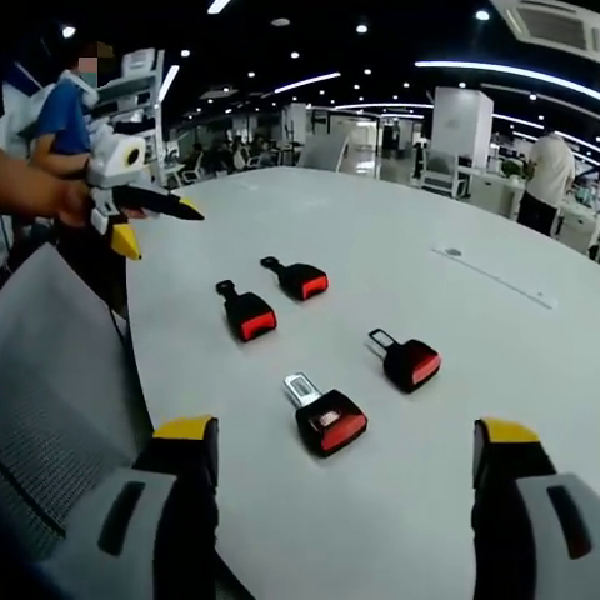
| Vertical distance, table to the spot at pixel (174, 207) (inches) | 5.9 |
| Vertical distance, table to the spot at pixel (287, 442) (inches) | 0.0 |
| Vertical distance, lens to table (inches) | 8.6 |
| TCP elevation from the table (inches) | 3.7 |
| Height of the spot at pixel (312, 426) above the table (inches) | 0.9 |
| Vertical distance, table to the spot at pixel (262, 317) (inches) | 1.0 |
